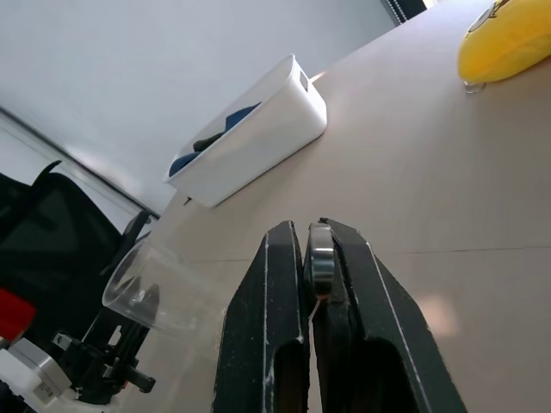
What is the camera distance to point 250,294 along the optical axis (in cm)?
6.6

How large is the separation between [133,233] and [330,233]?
1.073 m

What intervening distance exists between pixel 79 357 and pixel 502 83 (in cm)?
40.5

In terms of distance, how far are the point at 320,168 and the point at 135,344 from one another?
0.872ft

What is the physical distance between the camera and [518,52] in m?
0.248

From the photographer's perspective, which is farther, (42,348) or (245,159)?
(245,159)

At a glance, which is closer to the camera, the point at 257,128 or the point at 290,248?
the point at 290,248

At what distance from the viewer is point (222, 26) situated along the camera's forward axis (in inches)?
32.77

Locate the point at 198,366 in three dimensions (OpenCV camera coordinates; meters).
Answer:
(-0.070, 0.152, 0.320)

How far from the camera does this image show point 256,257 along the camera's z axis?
0.249 ft

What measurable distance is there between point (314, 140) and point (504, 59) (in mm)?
236

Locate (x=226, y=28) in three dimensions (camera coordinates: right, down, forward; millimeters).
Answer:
(-111, -435, 831)

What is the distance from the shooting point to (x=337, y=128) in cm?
43.6

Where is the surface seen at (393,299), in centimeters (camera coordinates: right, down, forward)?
(2.3, 1.8, 6.4)

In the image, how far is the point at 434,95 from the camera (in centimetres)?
33.3

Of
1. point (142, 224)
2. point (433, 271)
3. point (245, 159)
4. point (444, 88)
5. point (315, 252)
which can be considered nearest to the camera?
point (315, 252)

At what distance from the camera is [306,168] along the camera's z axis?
43.0 cm

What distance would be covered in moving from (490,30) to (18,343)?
0.424m

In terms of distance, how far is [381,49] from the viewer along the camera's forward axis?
480mm

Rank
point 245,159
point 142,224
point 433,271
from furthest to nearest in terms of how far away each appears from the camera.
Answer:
point 142,224, point 245,159, point 433,271

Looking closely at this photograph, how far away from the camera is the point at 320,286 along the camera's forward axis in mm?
64

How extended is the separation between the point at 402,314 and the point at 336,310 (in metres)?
0.012
